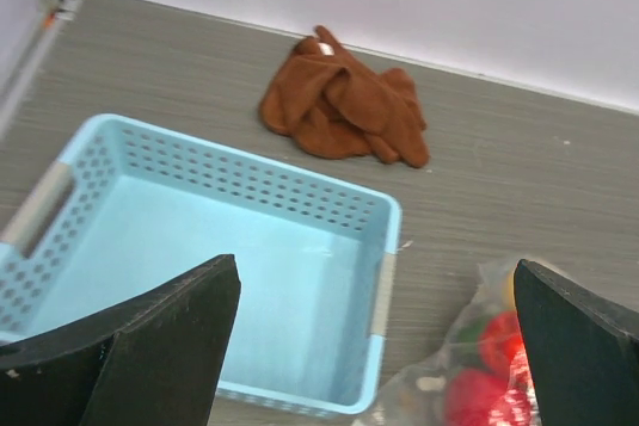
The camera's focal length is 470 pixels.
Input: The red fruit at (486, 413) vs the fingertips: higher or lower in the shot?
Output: lower
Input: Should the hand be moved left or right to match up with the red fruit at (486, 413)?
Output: right
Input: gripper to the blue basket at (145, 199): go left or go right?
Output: left
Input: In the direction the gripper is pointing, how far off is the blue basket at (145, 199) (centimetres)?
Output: 22.7
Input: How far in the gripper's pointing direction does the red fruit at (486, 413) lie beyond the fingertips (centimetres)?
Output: 3.6
